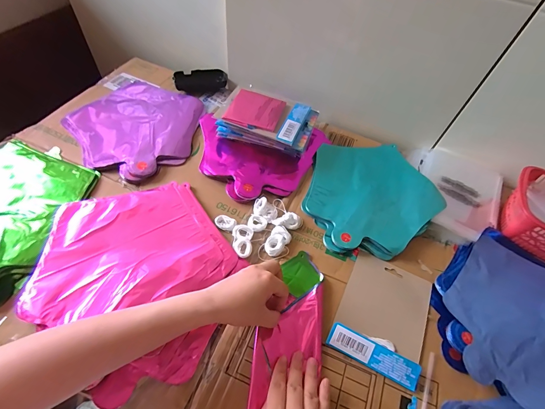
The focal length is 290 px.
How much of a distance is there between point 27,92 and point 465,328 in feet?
4.107

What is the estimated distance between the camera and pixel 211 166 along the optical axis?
20.20 inches

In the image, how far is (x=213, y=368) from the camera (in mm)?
352

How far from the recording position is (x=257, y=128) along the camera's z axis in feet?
1.708

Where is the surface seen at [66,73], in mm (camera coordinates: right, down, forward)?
(-687, -437, 980)

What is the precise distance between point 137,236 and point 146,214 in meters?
0.040

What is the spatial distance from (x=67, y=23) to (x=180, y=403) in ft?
3.568

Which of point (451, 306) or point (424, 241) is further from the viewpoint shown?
point (424, 241)

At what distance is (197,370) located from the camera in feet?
1.148

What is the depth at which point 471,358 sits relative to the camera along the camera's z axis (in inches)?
14.14

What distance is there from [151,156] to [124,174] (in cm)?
5.4

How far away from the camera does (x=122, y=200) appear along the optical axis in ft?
1.499

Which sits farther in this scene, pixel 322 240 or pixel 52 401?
pixel 322 240

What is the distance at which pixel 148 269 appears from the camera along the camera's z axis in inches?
15.54

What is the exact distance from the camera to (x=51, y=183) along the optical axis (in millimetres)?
466

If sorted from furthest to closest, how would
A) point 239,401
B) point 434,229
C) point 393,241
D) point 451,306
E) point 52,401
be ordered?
point 434,229 → point 393,241 → point 451,306 → point 239,401 → point 52,401

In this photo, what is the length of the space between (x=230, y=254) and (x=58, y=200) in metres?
0.280

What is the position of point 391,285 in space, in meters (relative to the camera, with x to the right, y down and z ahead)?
(0.175, 0.119, 0.430)

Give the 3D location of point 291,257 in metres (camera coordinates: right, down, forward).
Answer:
(0.028, 0.079, 0.437)

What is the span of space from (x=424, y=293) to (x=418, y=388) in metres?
0.124

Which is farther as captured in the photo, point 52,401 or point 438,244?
point 438,244

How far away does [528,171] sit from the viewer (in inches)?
19.77

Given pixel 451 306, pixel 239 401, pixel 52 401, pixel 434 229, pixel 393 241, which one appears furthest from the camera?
pixel 434 229
